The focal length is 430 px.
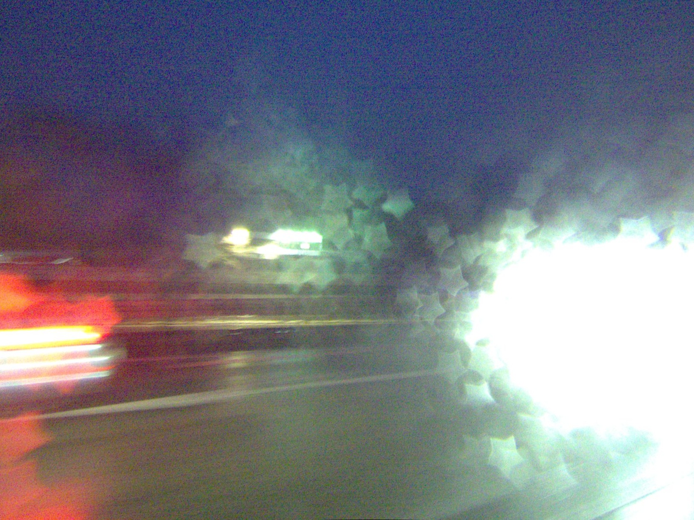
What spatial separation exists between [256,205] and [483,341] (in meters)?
20.9

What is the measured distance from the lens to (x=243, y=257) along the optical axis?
84.6 ft

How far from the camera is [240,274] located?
136 feet

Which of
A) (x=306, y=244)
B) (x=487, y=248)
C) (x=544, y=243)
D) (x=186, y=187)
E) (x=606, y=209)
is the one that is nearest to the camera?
(x=606, y=209)

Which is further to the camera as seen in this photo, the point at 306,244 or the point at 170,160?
the point at 306,244

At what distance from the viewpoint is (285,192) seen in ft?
83.4

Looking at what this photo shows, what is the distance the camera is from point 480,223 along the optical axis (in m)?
34.4

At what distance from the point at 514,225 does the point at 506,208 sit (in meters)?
1.51

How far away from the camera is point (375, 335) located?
358 inches

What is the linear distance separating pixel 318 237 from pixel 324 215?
1.41 meters

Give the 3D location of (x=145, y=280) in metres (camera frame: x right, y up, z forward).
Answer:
(-17.47, -1.72, 38.44)

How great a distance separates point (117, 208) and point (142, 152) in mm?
3121

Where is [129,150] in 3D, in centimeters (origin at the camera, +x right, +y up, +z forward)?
(-1108, 536, 2257)

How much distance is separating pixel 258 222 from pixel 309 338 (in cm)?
1758

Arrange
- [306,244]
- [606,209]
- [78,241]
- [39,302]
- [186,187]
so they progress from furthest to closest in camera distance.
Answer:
1. [306,244]
2. [186,187]
3. [78,241]
4. [606,209]
5. [39,302]

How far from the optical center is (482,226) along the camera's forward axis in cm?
3473

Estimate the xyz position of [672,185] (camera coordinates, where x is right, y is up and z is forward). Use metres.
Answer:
(17.81, 3.92, 22.36)

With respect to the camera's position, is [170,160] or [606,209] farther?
[170,160]

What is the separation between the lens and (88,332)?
3894 mm

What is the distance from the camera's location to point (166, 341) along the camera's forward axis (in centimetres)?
788

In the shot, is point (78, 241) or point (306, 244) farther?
point (306, 244)

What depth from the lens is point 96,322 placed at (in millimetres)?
3895

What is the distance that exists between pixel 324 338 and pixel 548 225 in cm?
5361
